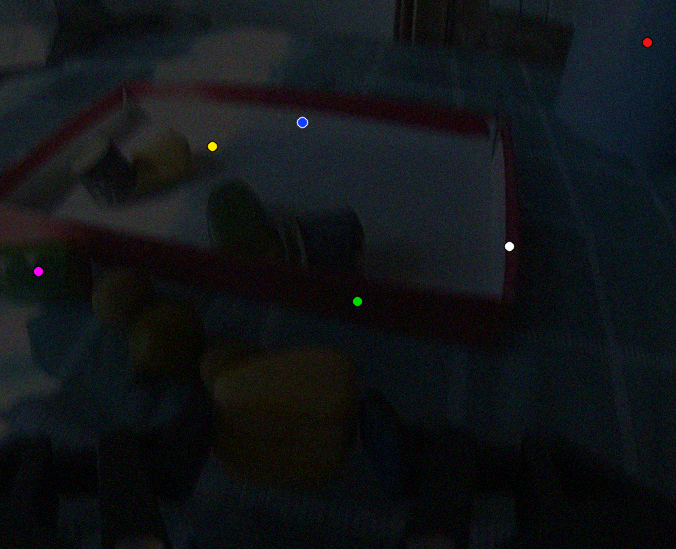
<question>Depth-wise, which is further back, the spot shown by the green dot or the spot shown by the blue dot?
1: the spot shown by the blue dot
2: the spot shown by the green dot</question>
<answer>1: the spot shown by the blue dot</answer>
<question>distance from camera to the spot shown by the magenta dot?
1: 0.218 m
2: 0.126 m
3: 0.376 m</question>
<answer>1: 0.218 m</answer>
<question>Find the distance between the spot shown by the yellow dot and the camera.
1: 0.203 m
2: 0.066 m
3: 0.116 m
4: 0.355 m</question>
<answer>4: 0.355 m</answer>
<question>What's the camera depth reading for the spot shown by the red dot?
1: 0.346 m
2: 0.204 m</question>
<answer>1: 0.346 m</answer>
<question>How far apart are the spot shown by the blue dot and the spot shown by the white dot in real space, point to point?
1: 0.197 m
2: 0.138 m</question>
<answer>1: 0.197 m</answer>
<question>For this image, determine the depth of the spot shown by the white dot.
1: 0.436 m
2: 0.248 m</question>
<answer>2: 0.248 m</answer>
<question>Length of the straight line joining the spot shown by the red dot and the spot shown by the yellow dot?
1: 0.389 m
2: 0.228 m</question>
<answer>1: 0.389 m</answer>
